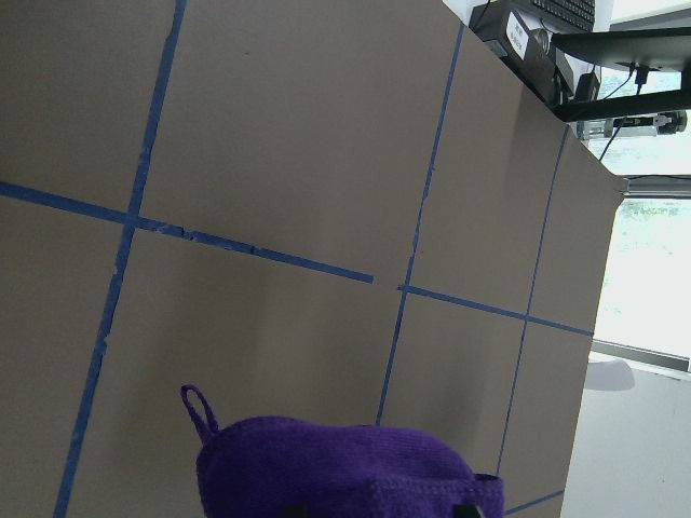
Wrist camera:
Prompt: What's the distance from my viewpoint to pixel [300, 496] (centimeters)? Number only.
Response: 18.3

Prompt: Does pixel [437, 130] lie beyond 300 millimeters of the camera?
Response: Yep.

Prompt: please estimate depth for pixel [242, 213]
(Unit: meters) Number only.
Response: 0.507

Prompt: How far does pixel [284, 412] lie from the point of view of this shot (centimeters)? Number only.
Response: 57.6

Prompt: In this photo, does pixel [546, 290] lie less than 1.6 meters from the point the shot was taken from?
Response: Yep.

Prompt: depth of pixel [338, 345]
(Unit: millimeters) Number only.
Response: 626

